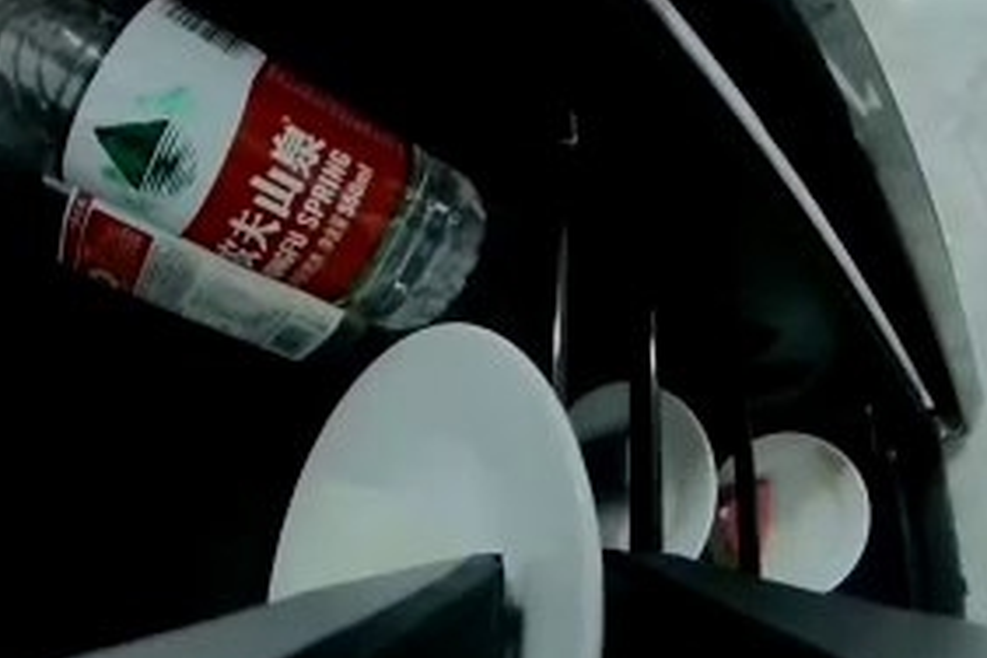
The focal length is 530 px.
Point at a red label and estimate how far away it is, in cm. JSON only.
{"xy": [302, 197], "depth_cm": 13.8}
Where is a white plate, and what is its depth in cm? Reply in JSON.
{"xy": [684, 453], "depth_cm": 33.3}
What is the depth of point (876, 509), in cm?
43.2
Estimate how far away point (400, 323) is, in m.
0.180
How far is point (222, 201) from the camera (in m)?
0.129
